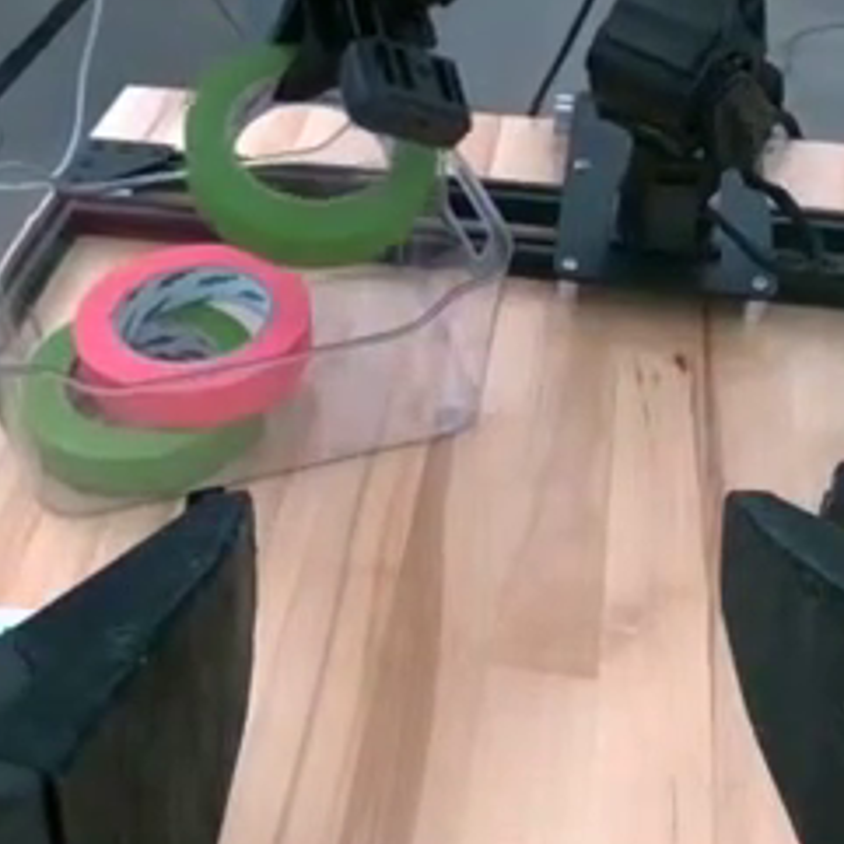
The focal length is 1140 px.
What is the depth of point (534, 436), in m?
0.586
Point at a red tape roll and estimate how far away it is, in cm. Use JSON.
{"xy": [162, 390], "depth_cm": 52.1}
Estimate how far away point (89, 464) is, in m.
0.543
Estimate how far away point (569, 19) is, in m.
2.815
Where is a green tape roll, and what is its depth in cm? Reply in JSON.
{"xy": [110, 460], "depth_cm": 54.1}
